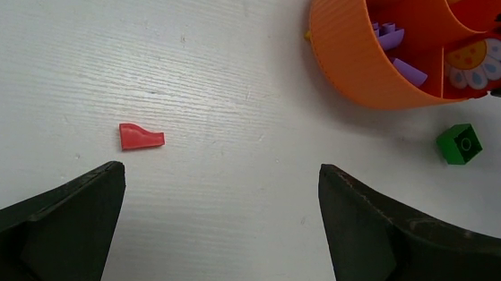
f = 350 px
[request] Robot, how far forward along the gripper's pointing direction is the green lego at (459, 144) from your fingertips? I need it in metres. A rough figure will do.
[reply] roughly 0.14m
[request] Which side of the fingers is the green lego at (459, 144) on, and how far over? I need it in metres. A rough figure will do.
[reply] right by 0.24m
